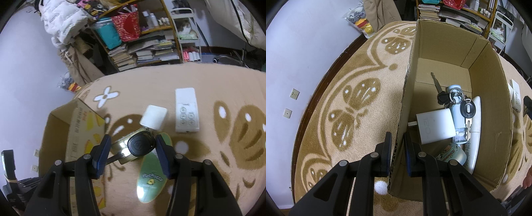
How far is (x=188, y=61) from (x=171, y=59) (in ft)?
0.535

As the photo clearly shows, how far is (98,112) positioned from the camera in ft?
1.023

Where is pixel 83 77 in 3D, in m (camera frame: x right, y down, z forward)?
(-0.532, -0.358, 0.995)

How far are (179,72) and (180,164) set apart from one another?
28.1cm

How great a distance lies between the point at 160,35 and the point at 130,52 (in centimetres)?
33.4

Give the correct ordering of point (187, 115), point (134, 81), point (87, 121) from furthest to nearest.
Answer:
point (134, 81)
point (87, 121)
point (187, 115)

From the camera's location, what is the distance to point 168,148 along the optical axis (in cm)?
8.6

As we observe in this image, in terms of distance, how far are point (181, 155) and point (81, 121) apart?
7.16 inches

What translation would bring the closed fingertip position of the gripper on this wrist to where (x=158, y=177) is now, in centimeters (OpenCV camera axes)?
(4.5, 8.4, 2.1)

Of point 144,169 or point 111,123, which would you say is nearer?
point 144,169

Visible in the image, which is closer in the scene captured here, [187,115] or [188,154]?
[188,154]

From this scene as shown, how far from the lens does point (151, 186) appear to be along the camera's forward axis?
0.473 ft

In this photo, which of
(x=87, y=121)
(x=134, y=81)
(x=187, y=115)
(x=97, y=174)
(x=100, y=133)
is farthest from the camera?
(x=134, y=81)

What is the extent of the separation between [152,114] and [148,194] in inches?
6.23

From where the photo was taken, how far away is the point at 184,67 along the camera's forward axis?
27.5 centimetres

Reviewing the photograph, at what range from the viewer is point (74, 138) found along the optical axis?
15.4 cm

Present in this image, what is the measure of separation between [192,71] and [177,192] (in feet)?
1.021

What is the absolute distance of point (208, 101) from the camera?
0.187 metres

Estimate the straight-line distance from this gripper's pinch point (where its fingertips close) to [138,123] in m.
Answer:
0.104

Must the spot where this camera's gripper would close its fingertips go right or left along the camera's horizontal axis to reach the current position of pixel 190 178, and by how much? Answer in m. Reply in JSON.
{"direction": "right", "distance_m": 0.037}

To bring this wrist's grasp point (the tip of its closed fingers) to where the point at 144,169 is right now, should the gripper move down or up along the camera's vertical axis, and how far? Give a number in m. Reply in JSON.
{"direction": "down", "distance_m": 0.070}

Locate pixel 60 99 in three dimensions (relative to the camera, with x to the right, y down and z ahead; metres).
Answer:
(-0.866, -0.127, 1.007)

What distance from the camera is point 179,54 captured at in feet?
2.535

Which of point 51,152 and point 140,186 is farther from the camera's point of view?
point 51,152

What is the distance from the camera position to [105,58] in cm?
102.4

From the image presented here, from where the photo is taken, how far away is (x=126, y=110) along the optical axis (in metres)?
0.268

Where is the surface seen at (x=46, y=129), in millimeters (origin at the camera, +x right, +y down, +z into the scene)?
(-238, 51, 208)
